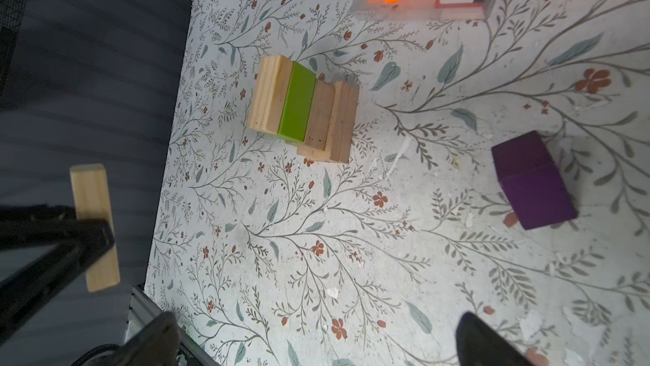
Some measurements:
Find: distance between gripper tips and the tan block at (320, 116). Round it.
Something like 0.20 metres.
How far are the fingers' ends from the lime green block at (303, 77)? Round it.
0.20 metres in a straight line.
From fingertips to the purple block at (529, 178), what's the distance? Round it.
About 0.15 metres.
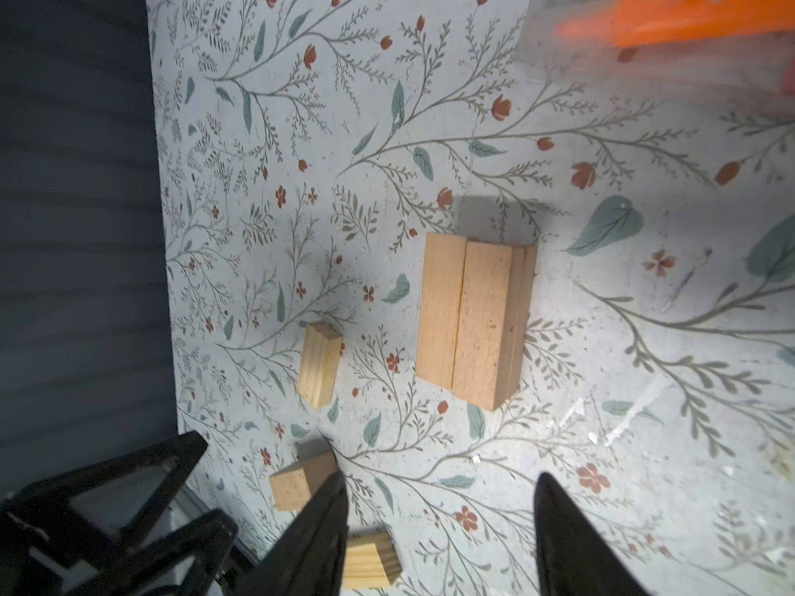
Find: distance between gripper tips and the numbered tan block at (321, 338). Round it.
Something like 0.19 metres.
